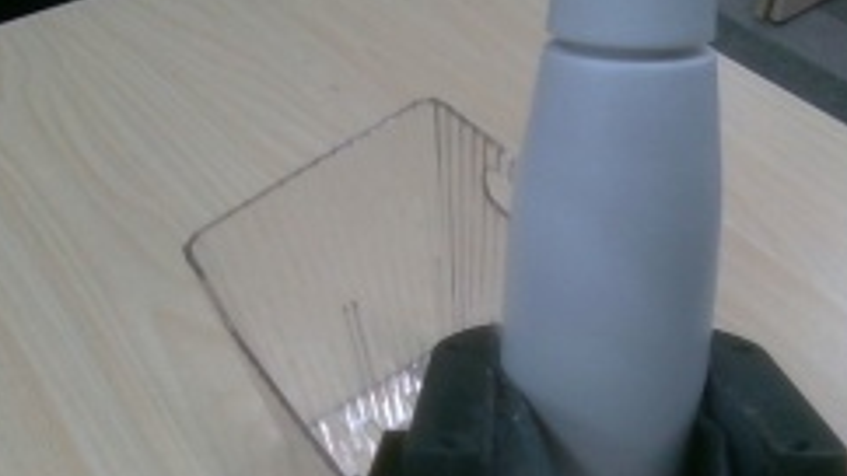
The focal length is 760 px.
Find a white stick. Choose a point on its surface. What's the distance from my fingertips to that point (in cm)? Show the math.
Where the fingertips would meet: at (580, 380), depth ~ 11.2 cm
White stick: at (610, 271), depth ~ 7.8 cm
Ahead = object depth - fingertip depth = 7.8 - 11.2 = -3.4 cm
Right of the fingertips ~ 0.0 cm
Down from the fingertips ~ -1.3 cm
Straight-line distance = sqrt(ahead**2 + right**2 + down**2) = sqrt((-3.4)**2 + 0.0**2 + (-1.3)**2) = 3.6 cm
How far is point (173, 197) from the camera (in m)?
0.377
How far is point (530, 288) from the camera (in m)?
0.083
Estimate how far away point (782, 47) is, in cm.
158.3
